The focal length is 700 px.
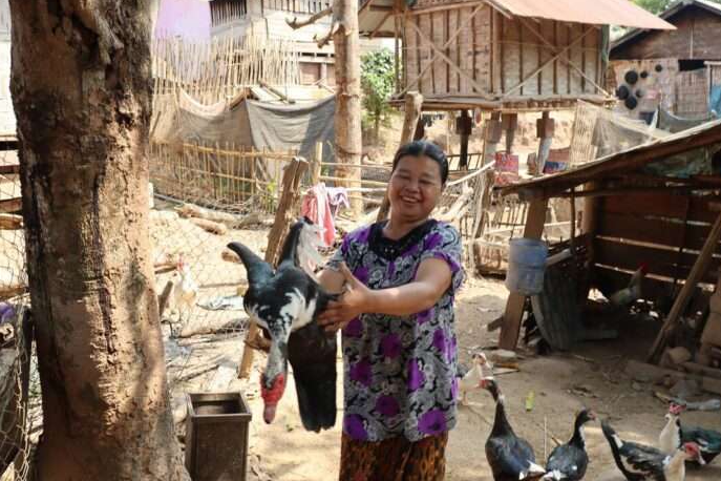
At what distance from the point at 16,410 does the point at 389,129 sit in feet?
74.3

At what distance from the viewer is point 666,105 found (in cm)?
2015

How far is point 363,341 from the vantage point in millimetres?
2462

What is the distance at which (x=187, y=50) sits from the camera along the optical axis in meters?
16.8

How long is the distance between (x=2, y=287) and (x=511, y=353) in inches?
184

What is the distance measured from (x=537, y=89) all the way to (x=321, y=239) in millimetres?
14181

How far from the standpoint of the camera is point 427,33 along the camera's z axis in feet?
54.1

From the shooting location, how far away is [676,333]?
22.2 feet

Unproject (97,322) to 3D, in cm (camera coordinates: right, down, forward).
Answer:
(-94, 29, 251)

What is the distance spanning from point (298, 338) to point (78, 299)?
3.08 ft

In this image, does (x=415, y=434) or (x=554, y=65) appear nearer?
(x=415, y=434)

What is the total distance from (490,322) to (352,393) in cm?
580

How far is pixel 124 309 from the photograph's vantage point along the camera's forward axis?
2599 millimetres

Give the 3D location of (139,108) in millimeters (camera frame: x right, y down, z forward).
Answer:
(-784, -466, 2505)

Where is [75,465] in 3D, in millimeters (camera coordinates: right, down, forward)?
(-1056, 833, 2610)

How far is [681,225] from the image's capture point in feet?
25.5

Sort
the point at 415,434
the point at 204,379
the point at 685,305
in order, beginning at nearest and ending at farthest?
1. the point at 415,434
2. the point at 204,379
3. the point at 685,305

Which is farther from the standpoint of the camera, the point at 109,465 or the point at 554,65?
the point at 554,65

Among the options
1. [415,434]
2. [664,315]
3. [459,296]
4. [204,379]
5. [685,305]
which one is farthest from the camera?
[459,296]

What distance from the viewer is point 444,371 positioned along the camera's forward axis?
7.96ft

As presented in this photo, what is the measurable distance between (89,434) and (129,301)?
50cm

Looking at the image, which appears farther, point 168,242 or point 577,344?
point 168,242

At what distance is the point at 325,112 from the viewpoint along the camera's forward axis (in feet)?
47.2
